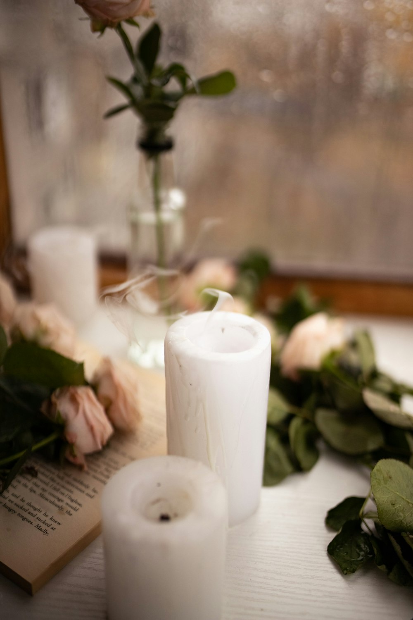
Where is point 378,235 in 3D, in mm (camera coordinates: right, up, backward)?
(212, 91, -653)

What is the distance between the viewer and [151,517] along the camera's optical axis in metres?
0.28

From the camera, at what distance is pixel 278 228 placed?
67cm

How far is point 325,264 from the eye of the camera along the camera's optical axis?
2.21ft

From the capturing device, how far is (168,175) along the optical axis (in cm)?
53

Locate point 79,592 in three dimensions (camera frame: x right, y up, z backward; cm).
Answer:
(-8, -17, -32)

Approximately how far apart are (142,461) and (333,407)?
205mm

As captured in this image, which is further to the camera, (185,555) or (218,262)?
(218,262)

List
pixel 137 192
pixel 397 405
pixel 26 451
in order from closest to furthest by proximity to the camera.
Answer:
1. pixel 26 451
2. pixel 397 405
3. pixel 137 192

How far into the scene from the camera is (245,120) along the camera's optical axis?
62 centimetres

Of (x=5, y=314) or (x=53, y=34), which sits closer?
(x=5, y=314)

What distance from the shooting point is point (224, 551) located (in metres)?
0.28

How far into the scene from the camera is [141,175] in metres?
0.52

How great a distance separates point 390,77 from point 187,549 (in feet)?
1.75

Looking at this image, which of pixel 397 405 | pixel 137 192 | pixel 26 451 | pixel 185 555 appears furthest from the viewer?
pixel 137 192

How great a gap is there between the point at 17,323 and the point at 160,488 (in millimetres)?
244

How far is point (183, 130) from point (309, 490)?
0.43 m

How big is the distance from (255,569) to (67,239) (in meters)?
0.41

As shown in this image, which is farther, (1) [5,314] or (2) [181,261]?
(2) [181,261]

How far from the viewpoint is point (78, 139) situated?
2.10 feet

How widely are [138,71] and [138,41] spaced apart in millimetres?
48

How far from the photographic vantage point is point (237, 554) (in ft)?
1.15

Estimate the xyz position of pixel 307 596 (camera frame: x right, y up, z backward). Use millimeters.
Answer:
(62, -175, -325)
